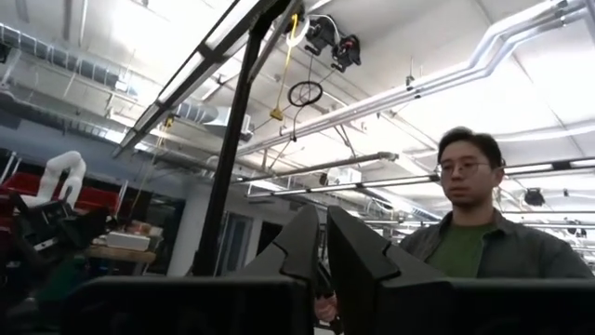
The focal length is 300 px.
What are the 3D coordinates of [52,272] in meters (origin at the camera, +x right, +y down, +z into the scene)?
(-0.471, 0.193, 0.567)

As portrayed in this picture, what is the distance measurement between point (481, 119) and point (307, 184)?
3.006 meters

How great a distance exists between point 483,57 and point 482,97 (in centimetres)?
88.7

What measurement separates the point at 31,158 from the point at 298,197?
12.969ft

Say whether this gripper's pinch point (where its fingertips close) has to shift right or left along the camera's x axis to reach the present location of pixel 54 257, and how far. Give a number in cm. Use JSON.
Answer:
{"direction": "left", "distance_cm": 44.0}

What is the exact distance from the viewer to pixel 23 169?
11.733 ft

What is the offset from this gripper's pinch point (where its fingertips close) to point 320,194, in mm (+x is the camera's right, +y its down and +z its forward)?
(373, 414, 5530)

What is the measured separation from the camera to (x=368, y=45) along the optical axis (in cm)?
263.8

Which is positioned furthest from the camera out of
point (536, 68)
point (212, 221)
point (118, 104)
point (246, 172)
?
point (246, 172)

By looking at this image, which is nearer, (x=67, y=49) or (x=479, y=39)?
(x=479, y=39)

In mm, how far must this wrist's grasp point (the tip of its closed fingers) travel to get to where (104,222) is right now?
612

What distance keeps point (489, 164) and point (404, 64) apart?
7.003 feet

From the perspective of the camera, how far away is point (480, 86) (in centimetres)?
278.9

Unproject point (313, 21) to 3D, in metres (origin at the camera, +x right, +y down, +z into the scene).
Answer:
(0.112, -1.185, 2.387)

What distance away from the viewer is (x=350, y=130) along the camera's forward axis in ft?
13.259

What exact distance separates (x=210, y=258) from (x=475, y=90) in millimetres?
2993

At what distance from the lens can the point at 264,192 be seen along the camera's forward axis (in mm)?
5513

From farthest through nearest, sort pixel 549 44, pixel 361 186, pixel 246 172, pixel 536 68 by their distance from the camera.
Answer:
1. pixel 246 172
2. pixel 361 186
3. pixel 536 68
4. pixel 549 44

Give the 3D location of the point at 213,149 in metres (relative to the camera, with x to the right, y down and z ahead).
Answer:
(-1.439, -0.357, 5.014)

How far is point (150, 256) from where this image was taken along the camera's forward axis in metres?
2.308

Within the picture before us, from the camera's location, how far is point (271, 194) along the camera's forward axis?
5567 millimetres

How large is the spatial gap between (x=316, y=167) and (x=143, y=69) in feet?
8.726

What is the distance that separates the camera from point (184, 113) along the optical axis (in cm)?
378.5

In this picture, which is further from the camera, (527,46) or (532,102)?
(532,102)

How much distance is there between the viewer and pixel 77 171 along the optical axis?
2.222 metres

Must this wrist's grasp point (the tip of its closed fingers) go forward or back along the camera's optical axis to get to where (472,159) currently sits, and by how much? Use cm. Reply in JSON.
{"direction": "forward", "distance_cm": 78.9}

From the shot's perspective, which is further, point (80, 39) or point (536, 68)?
point (80, 39)
